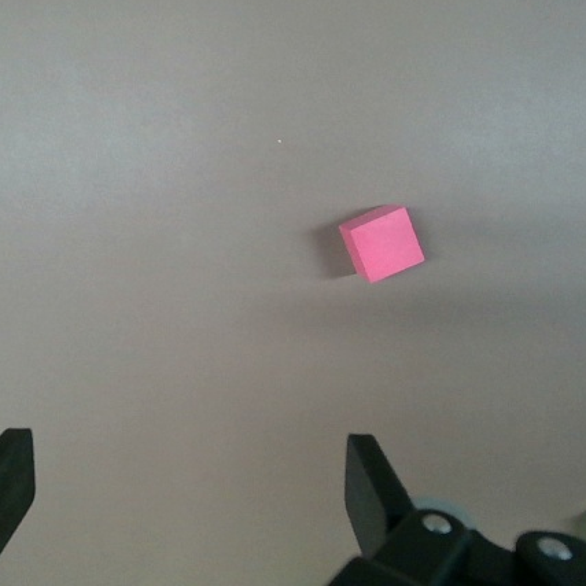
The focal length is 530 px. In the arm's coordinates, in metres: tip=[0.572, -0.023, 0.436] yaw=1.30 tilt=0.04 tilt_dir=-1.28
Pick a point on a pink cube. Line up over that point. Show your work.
Pink cube: at (379, 236)
Going straight down, the gripper lands at: (228, 274)
Error right in the picture ≈ 0.153 m
Error up in the picture ≈ 0.044 m
Picture right, in the arm's axes = (cos(yaw), sin(yaw)) = (cos(1.30), sin(1.30)) = (0.267, 0.964)
Picture up, in the arm's axes = (-sin(yaw), cos(yaw)) = (-0.964, 0.267)
Move = error right * picture right + error up * picture up = 0.153 * (0.267, 0.964) + 0.044 * (-0.964, 0.267) = (-0.002, 0.159) m
Goal = tip + move = (0.572, -0.023) + (-0.002, 0.159) = (0.570, 0.136) m
Length of the move = sqrt((-0.002)^2 + 0.159^2) = 0.159 m
Lined up before moving (within 0.02 m)? 0.159 >= 0.02, so no
